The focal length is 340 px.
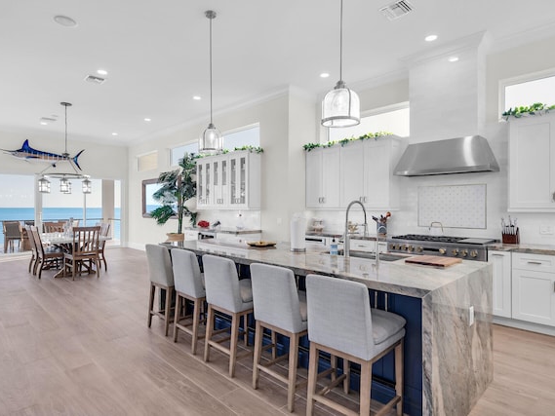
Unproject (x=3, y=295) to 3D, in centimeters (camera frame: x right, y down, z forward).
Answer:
(-416, 133, 501)

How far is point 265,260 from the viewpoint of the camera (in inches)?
103

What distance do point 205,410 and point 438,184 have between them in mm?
4001

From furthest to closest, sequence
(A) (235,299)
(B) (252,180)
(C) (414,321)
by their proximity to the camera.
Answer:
1. (B) (252,180)
2. (A) (235,299)
3. (C) (414,321)

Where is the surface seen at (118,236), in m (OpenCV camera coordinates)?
(-5.26, 0.93, 11.01)

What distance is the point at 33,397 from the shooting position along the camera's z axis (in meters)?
2.38

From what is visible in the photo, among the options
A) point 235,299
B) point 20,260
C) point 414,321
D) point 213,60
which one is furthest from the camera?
point 20,260

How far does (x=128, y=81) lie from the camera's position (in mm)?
5521

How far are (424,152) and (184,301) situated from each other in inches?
140

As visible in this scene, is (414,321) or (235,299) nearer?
(414,321)

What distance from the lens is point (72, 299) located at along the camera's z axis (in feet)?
15.9

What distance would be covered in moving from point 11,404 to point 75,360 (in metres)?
0.66

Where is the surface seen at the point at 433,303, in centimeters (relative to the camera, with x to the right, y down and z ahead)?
(83, 51, 182)

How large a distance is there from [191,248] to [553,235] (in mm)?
4031

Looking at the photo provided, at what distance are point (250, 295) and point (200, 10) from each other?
3.00 metres

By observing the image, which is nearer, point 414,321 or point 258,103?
point 414,321

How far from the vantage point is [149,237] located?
375 inches

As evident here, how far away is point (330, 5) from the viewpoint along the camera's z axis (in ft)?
11.5

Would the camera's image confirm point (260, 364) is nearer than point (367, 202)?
Yes

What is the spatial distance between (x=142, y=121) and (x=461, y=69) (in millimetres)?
6721

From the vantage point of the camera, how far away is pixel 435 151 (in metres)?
4.40

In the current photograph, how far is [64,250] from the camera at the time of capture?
266 inches

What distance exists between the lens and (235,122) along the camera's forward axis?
268 inches
